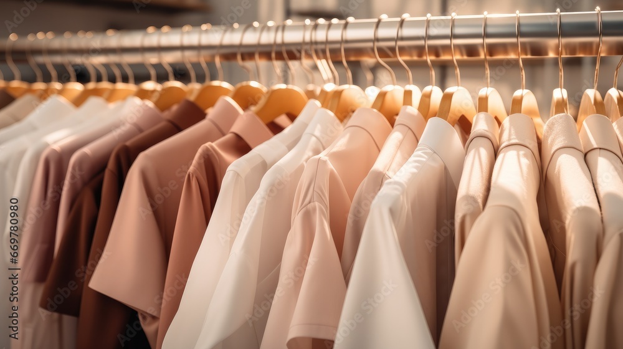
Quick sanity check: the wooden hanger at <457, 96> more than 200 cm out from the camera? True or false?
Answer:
False
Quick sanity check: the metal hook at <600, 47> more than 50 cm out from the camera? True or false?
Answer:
True
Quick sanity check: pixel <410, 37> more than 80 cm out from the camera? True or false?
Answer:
True
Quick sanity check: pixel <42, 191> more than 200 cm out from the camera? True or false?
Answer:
False
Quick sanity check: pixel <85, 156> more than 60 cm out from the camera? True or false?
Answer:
True
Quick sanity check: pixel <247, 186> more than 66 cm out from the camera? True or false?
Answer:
True
